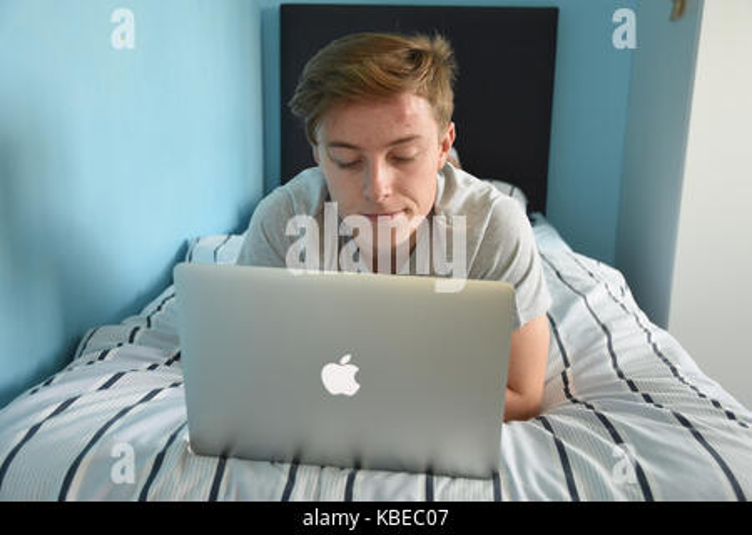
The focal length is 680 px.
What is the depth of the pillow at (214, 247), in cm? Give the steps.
Edges: (187, 249), (239, 249)
Real span: about 13.7 cm
Apparent span = 239 - 187 = 52 px
Depth = focal length * real span / apparent span = 680 * 13.7 / 52 = 179.2 cm
